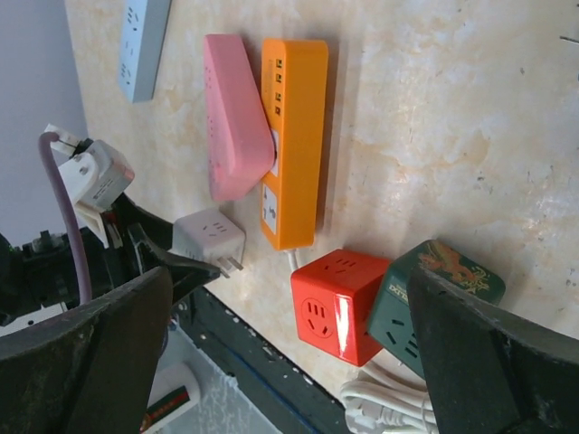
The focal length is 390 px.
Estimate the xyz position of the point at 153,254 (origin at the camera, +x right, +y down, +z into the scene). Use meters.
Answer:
(-0.110, 0.031, 0.321)

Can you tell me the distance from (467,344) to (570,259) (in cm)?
15.1

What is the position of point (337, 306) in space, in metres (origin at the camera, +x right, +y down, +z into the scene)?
(0.032, 0.059, 0.260)

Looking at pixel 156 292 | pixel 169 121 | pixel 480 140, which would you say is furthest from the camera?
pixel 169 121

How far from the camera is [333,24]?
27.2cm

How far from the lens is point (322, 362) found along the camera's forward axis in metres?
0.39

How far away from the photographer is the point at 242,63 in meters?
0.32

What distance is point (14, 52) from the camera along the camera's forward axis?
643 millimetres

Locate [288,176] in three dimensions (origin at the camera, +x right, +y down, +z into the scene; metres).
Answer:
(-0.001, -0.030, 0.289)

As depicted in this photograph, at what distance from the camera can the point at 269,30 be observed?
0.32 metres

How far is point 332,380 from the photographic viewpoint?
389 millimetres

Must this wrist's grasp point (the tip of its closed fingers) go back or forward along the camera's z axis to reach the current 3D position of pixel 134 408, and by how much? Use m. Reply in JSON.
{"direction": "back", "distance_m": 0.035}

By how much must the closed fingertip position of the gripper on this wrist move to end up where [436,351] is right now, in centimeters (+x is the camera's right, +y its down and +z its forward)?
(4.4, 1.9, -3.3)

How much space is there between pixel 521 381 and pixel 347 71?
24.1cm

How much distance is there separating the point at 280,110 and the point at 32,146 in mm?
636

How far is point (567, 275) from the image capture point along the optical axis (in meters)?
0.21

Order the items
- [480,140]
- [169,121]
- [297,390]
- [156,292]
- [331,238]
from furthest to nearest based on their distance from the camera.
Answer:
[169,121] > [297,390] > [331,238] > [480,140] > [156,292]

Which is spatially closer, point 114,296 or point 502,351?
point 502,351

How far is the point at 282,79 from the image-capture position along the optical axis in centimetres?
25.9

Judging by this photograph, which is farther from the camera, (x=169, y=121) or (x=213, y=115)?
(x=169, y=121)

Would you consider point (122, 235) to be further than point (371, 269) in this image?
Yes

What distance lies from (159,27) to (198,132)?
11.6 cm

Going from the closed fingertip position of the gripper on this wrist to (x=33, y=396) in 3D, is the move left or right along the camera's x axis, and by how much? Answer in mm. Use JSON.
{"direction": "left", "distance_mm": 46}

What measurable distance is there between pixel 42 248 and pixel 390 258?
27.9cm

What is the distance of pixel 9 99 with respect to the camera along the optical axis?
0.66 metres

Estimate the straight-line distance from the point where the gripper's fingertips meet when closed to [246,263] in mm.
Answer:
299

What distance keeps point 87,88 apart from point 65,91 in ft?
0.29
